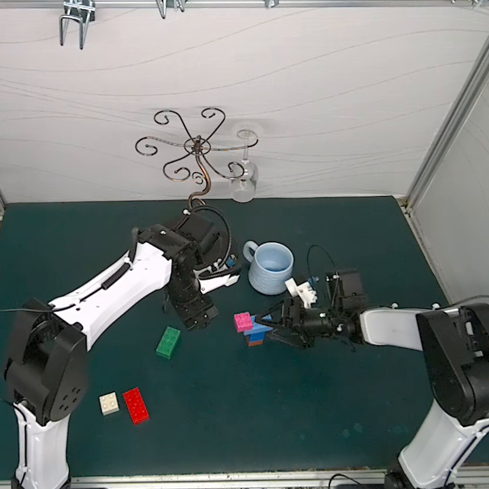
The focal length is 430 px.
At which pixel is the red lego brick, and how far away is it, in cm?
(138, 411), 84.9 cm
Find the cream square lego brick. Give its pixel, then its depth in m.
(109, 404), 0.858 m
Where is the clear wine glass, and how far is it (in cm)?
(244, 183), 101.5 cm
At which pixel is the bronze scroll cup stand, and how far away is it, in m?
(198, 148), 0.904 m
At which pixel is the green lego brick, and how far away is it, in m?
(167, 347), 0.942 m
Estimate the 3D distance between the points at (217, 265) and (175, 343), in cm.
25.4
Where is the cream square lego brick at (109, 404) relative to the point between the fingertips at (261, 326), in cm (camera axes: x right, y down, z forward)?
-31.2, 14.0, -7.2
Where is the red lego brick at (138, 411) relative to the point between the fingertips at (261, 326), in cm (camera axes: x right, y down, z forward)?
-25.3, 15.0, -8.2
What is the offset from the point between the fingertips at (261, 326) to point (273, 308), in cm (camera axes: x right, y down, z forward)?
1.8, -4.6, -4.5
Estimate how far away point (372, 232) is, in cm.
119.4
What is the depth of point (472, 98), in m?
0.999
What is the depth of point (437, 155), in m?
1.127
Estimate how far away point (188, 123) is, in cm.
94.0
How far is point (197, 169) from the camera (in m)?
0.948
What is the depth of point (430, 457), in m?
0.603
